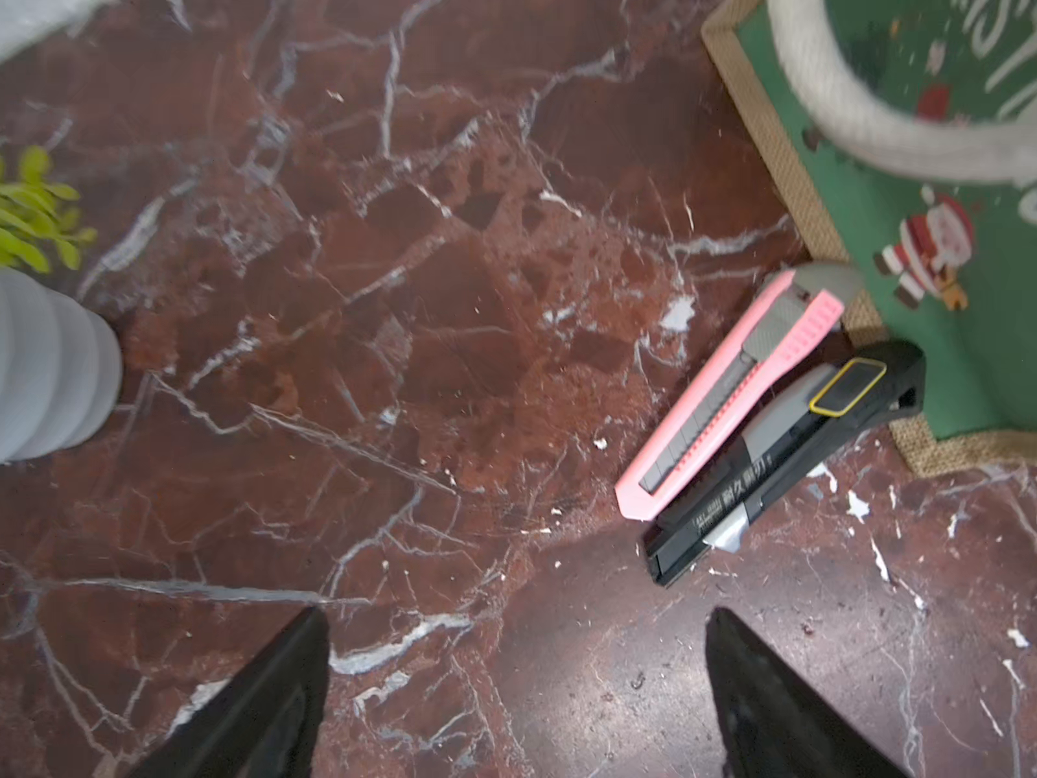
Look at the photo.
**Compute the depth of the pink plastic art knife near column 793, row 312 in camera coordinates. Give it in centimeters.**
21.5 cm, roughly.

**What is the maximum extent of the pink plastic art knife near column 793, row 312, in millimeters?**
I'd guess 157 mm.

